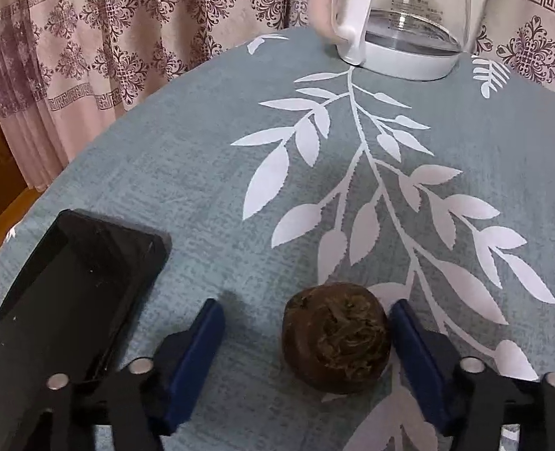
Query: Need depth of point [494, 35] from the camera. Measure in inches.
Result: About 11.6 in.
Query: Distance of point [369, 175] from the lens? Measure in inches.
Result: About 6.6 in.
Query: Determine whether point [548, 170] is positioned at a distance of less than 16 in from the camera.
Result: Yes.
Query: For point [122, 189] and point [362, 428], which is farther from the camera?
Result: Point [122, 189].
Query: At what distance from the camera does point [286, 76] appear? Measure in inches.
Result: About 9.4 in.
